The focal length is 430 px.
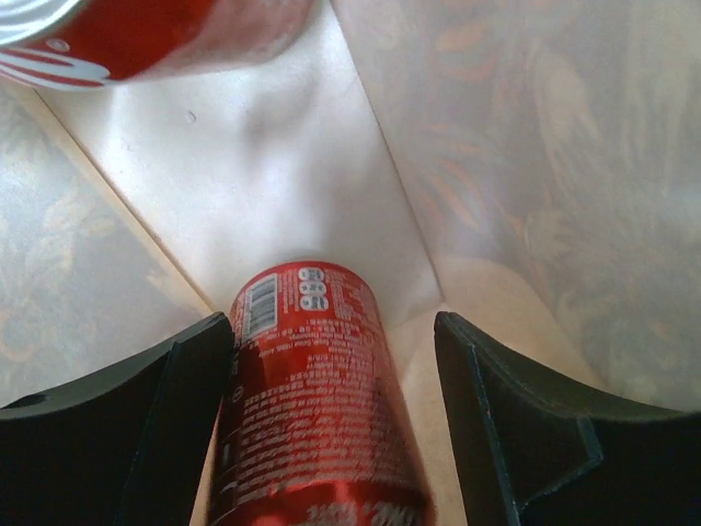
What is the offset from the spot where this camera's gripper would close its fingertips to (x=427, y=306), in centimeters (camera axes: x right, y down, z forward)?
(4.0, -0.2, 4.4)

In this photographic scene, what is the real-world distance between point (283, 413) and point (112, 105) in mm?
133

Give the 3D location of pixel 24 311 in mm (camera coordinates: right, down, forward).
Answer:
(-103, 13, 133)

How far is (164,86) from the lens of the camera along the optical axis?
0.157 m

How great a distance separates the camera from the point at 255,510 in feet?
0.298

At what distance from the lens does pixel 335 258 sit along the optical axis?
186 millimetres

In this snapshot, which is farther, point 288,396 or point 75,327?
point 75,327

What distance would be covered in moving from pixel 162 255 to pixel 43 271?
0.155ft

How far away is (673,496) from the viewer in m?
0.045

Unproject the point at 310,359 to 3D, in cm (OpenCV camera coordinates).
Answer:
(-1.2, 2.5, 11.8)

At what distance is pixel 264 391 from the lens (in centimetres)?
11.1

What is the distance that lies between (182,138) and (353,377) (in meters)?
0.114

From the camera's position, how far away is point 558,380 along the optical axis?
86 millimetres

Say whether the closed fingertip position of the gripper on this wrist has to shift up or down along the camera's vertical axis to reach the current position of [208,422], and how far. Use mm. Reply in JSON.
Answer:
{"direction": "down", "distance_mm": 25}

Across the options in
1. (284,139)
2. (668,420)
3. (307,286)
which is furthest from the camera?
(284,139)

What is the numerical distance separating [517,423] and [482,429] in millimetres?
22

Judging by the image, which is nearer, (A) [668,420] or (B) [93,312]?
(A) [668,420]

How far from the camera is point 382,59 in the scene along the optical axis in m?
0.143

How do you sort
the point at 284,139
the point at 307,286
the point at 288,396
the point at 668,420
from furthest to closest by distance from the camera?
the point at 284,139 → the point at 307,286 → the point at 288,396 → the point at 668,420

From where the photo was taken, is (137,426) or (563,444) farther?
(137,426)

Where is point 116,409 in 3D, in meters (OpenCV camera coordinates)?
(-0.042, 0.025, 0.076)

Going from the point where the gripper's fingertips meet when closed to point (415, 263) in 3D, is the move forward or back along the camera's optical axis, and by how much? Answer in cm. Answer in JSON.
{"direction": "forward", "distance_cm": 3.7}

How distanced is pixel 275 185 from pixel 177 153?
0.040 meters

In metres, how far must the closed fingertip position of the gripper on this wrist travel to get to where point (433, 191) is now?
0.060

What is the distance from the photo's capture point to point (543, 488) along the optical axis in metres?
0.068

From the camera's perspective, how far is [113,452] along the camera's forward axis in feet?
0.243

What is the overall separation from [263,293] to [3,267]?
0.260 ft
